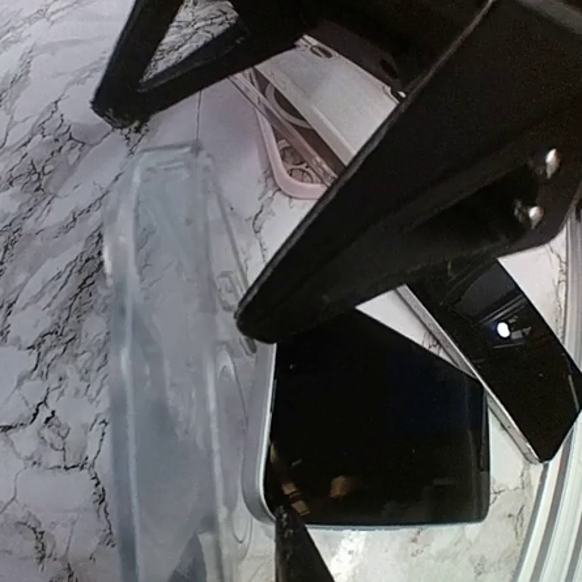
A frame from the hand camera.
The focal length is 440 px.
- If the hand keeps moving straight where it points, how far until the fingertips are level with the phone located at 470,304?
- About 13.5 cm, forward only.
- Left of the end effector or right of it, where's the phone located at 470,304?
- Right, that's it.
